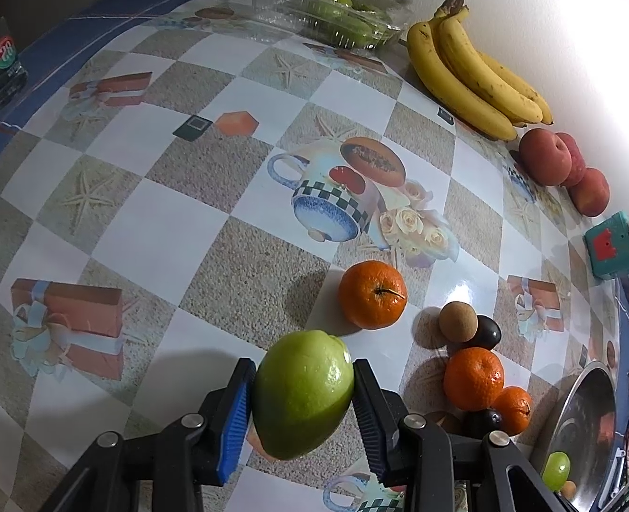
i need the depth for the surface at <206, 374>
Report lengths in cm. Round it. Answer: 13 cm
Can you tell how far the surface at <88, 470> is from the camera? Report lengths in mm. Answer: 40 mm
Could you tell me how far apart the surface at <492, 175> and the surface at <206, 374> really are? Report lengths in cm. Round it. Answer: 30 cm
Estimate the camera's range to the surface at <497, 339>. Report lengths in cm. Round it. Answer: 16 cm
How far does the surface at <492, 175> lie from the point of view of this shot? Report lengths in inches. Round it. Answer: 10 in
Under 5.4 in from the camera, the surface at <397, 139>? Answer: nope
